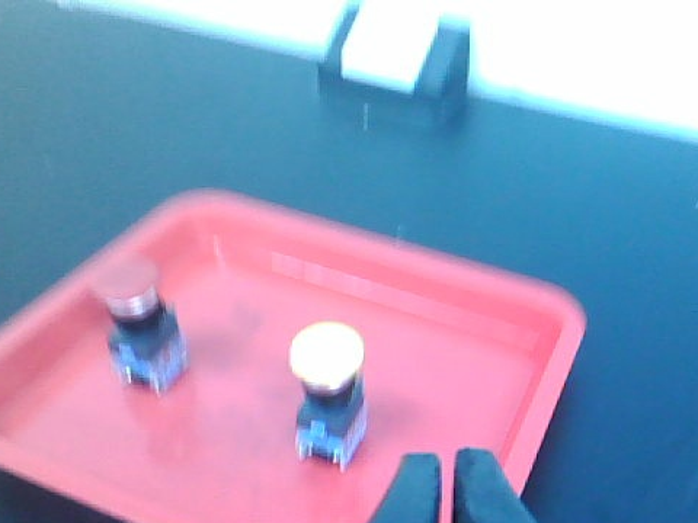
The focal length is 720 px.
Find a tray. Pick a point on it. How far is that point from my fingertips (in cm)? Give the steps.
Where the fingertips would meet: at (445, 504), depth ~ 12.0 cm
Tray: at (470, 342), depth ~ 50.5 cm
Forward = object depth - fingertip depth = 50.5 - 12.0 = 38.5 cm
Right of the fingertips ~ 1.8 cm
Down from the fingertips ~ -1.8 cm
Total distance = sqrt(forward**2 + right**2 + down**2) = sqrt(38.5**2 + 1.8**2 + (-1.8)**2) = 38.6 cm
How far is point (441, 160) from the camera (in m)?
0.703
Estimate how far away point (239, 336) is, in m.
0.494
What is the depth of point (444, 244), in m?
0.596
